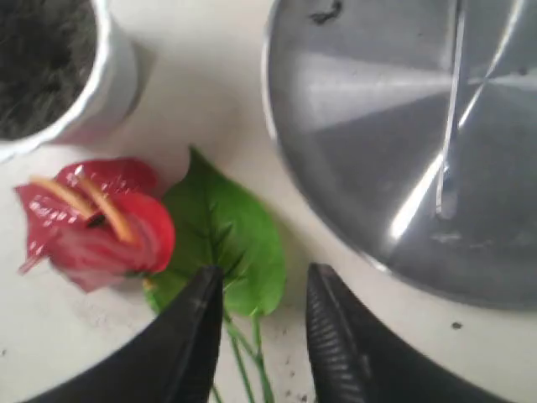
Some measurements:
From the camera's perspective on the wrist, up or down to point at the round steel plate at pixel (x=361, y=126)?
up
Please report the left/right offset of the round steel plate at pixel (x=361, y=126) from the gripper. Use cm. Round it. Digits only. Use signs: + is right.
6
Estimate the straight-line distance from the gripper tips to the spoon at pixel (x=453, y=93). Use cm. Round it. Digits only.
19
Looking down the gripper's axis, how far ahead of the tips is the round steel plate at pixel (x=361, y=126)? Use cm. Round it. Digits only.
14
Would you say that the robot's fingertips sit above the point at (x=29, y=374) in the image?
yes
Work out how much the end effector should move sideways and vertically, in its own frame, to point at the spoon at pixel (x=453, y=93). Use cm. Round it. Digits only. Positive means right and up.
11, 4
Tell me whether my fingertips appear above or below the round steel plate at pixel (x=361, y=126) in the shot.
below
